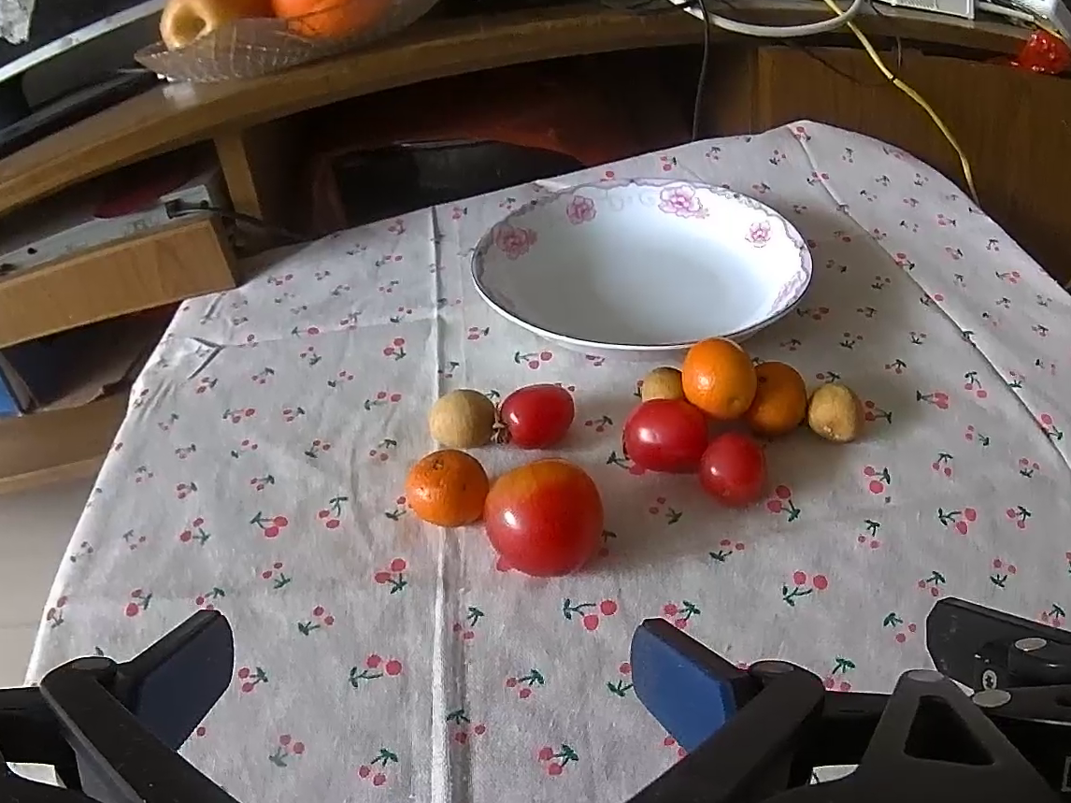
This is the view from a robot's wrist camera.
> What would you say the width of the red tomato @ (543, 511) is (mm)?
42 millimetres
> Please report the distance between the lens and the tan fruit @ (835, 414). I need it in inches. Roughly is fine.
10 inches
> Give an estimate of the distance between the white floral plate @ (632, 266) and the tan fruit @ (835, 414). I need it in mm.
168 millimetres
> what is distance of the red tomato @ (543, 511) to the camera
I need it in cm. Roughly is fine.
24 centimetres
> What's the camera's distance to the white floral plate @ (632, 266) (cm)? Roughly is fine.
39 centimetres
